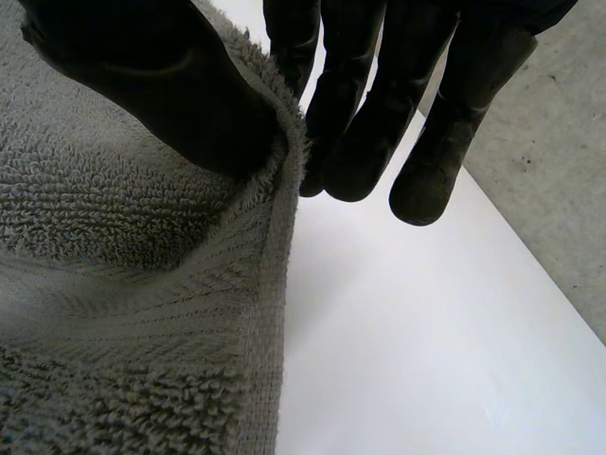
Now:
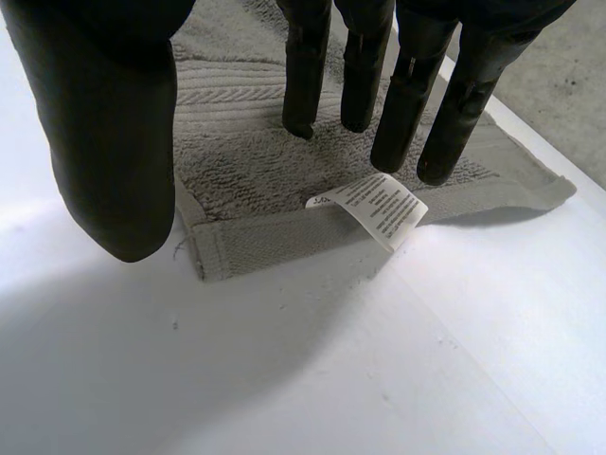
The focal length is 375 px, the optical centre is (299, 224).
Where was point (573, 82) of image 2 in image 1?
[528, 161]
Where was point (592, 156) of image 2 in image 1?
[537, 234]
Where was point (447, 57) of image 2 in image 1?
[419, 112]
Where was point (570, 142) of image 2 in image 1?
[519, 216]
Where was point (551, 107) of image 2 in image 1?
[507, 180]
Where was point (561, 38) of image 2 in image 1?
[522, 117]
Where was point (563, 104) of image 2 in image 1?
[518, 180]
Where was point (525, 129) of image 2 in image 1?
[478, 198]
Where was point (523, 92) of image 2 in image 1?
[483, 160]
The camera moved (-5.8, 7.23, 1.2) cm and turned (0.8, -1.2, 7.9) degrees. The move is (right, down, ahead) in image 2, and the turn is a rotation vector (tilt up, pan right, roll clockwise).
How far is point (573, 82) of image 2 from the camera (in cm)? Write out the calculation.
Same point in image 1: (528, 161)
Lens distortion: small
Corrected for the turn = (528, 161) rotated by (-0.8, 1.2, -7.9) degrees = (528, 134)
Disparity in y = 134 - 82 = 52 px
Pixels from centre = 134 - 224 = -90 px
Depth = (focal length * move down - pixels from centre * move ahead) / disparity = (375 * 7.23 - (-90) * 1.2) / 52 = (2711.25 - (-108)) / 52 = 2819.25 / 52 = 54.2 cm
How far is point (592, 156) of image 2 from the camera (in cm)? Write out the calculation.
Same point in image 1: (537, 234)
Lens distortion: small
Corrected for the turn = (537, 234) rotated by (-0.8, 1.2, -7.9) degrees = (548, 206)
Disparity in y = 206 - 156 = 50 px
Pixels from centre = 206 - 224 = -18 px
Depth = (focal length * move down - pixels from centre * move ahead) / disparity = (375 * 7.23 - (-18) * 1.2) / 50 = (2711.25 - (-21.6)) / 50 = 2732.85 / 50 = 54.7 cm
